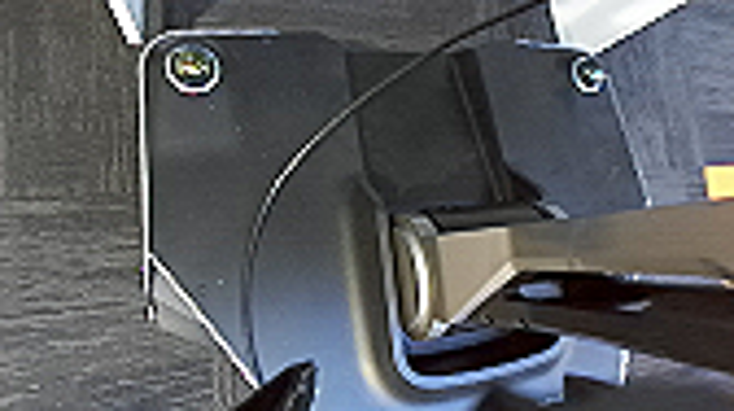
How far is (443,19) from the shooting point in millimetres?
849

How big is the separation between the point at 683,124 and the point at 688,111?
0.043 m

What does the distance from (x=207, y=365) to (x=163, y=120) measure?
43.1 centimetres

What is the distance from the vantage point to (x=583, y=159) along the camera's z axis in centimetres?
54.8

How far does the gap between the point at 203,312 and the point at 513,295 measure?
0.272m

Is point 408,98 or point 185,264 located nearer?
point 185,264

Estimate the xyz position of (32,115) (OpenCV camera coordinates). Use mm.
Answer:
(-514, -157, 608)

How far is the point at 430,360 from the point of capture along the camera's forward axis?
427 millimetres

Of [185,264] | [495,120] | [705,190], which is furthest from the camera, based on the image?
[705,190]

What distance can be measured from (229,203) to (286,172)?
0.215 feet

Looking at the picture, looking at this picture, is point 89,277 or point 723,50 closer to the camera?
point 89,277

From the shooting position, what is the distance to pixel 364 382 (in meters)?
0.385

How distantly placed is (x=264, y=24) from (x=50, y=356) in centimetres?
65.7

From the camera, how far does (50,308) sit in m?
0.595

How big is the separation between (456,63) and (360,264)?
352 millimetres

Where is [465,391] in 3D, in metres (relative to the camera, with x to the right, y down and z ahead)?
(0.109, 0.184, 0.411)

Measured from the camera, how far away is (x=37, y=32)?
61.9cm

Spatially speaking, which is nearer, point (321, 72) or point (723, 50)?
point (321, 72)

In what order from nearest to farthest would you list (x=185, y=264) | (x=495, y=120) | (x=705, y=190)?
(x=185, y=264) < (x=495, y=120) < (x=705, y=190)

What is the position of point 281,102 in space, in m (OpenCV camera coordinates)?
(-0.090, -0.128, 0.440)

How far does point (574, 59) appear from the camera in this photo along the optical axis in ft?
1.929

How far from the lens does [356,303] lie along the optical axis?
39.9cm

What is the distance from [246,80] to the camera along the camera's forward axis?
434 mm
